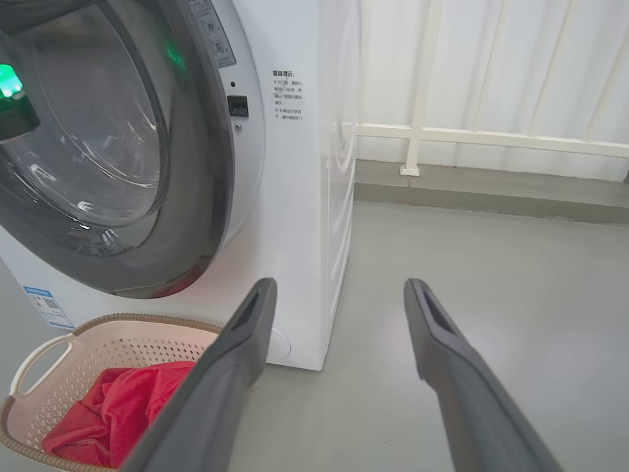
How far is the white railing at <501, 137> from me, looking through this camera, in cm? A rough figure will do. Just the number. 118
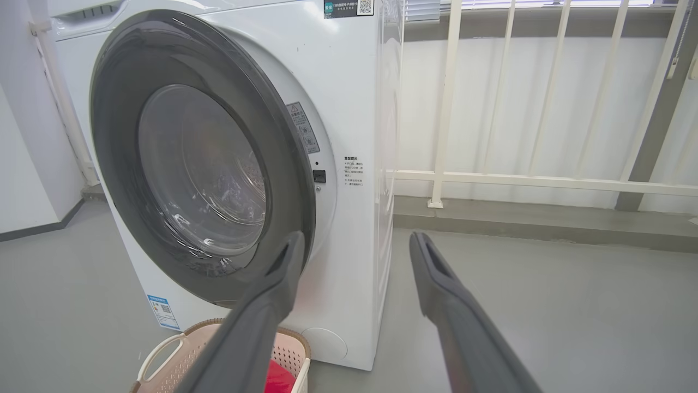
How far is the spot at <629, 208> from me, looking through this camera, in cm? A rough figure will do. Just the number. 121
